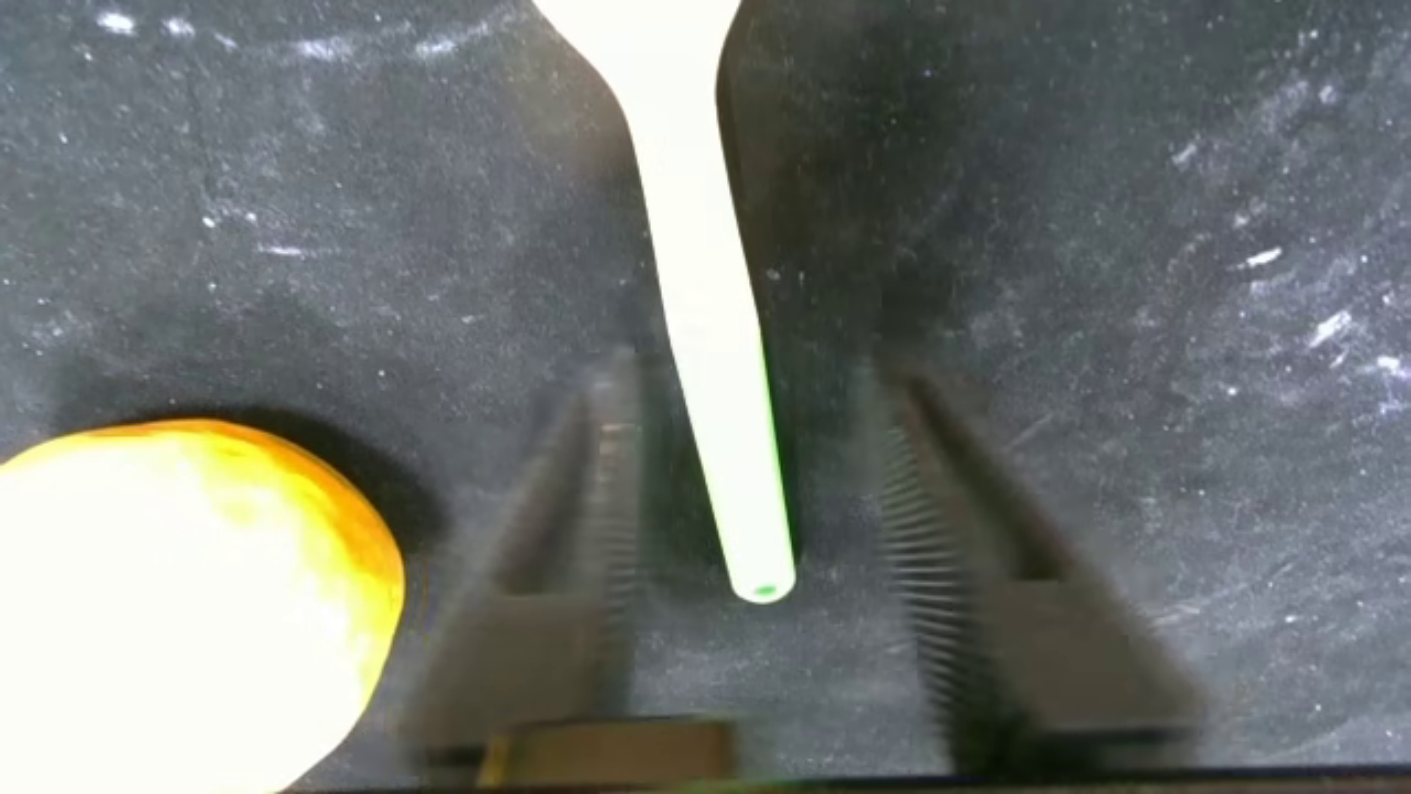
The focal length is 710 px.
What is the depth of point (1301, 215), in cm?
11.6
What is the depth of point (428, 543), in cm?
15.4
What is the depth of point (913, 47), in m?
0.10
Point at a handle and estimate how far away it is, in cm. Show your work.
Pixel: (702, 274)
Edges: (673, 346), (756, 331)
Size in pixels = √((756 - 673)² + (346 - 331)²) = 84 px
Real size ≈ 1.4 cm
Depth = focal length × real size / size in pixels = 710 × 1.4 / 84 = 11.8 cm
